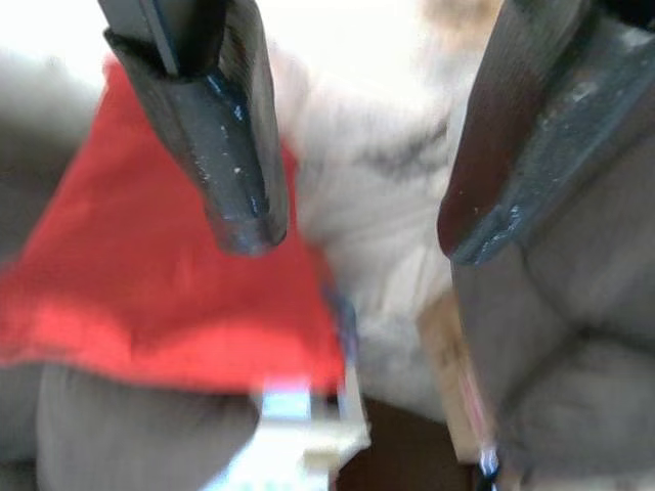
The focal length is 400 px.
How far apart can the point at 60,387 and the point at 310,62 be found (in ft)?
2.038

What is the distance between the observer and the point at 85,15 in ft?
2.091

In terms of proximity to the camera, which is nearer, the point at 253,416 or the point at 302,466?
the point at 253,416

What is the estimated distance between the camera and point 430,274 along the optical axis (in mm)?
1145

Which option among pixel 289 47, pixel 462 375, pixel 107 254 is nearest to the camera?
pixel 107 254

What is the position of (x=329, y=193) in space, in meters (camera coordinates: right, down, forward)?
(-0.003, -0.125, 0.921)

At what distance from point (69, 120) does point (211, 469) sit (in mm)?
703

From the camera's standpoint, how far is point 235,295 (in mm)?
458

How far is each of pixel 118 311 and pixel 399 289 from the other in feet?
2.957

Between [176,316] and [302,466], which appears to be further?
[302,466]

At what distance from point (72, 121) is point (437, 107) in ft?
2.370

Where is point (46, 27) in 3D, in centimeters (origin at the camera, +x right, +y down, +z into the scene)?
(-45.9, -35.9, 64.8)

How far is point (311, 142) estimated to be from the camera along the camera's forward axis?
0.830 metres

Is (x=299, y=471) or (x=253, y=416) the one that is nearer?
(x=253, y=416)

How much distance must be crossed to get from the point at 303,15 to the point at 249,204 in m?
0.702

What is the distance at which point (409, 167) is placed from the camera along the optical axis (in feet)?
2.913

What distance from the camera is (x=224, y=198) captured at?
6.9 cm

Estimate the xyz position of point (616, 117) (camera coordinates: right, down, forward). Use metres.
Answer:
(0.040, -0.019, 0.056)

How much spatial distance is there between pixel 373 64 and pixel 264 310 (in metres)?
0.508

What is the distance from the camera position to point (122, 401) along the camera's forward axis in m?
0.458

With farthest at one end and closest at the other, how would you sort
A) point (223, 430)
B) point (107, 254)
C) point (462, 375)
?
1. point (462, 375)
2. point (223, 430)
3. point (107, 254)

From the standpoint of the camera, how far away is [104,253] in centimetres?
41.2

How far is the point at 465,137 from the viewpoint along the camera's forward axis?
0.297ft
